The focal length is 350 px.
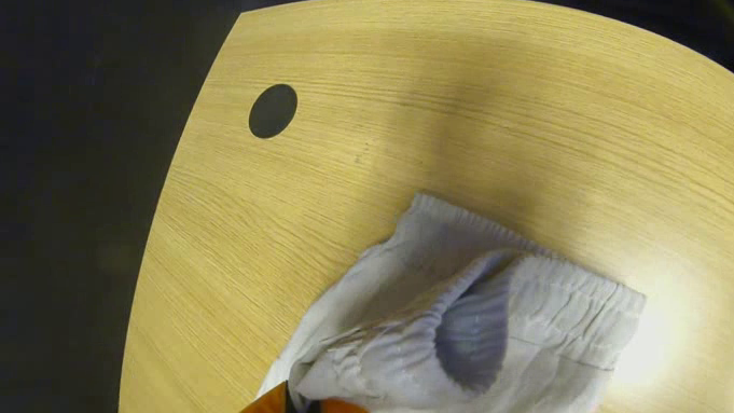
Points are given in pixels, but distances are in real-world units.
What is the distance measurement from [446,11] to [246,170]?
0.23m

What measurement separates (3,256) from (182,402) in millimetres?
266

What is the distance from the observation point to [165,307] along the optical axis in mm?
315

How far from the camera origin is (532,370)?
5.83 inches

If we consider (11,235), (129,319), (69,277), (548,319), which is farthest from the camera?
(129,319)

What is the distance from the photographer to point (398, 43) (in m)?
0.25

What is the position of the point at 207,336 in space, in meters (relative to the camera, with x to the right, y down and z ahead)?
(-0.146, 0.138, 0.275)

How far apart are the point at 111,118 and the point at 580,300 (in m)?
0.42

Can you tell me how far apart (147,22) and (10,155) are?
8.21 inches

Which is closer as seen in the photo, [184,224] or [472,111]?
[472,111]

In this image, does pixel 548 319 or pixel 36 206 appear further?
pixel 36 206

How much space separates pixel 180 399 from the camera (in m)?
0.28

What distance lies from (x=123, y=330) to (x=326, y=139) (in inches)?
15.14

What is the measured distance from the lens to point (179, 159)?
1.151ft

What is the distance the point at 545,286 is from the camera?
0.507 feet

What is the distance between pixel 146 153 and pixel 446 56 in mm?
321

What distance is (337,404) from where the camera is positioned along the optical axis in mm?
112

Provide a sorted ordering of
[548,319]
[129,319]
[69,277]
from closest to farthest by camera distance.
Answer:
[548,319]
[69,277]
[129,319]

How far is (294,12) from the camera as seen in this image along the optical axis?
1.034 ft

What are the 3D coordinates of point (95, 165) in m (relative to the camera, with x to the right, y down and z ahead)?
(-0.270, -0.057, 0.269)

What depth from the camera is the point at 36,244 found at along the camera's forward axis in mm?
222

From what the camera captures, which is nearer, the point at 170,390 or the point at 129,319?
the point at 170,390

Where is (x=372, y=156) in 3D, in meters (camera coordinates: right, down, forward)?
(0.005, -0.039, 0.237)
